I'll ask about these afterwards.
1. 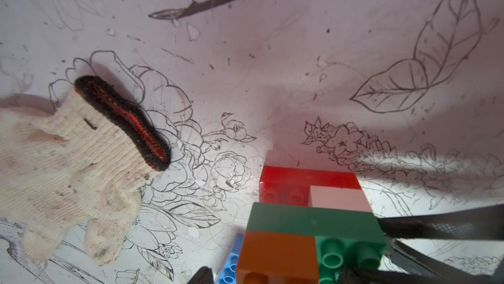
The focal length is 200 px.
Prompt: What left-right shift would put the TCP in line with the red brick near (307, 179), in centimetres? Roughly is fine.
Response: Right: 2 cm

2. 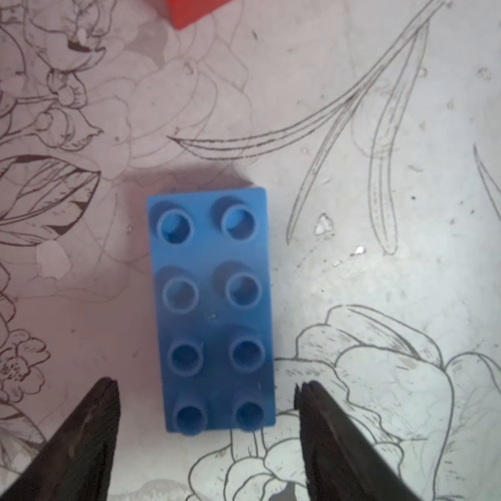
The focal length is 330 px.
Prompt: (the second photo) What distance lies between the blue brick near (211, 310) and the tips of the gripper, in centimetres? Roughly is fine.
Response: 3 cm

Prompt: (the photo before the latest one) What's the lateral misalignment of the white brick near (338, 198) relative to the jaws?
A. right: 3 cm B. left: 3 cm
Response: A

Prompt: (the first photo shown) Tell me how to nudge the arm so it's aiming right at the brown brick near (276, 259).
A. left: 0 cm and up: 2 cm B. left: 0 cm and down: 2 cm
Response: A

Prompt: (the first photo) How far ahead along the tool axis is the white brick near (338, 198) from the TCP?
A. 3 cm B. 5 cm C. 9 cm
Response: A

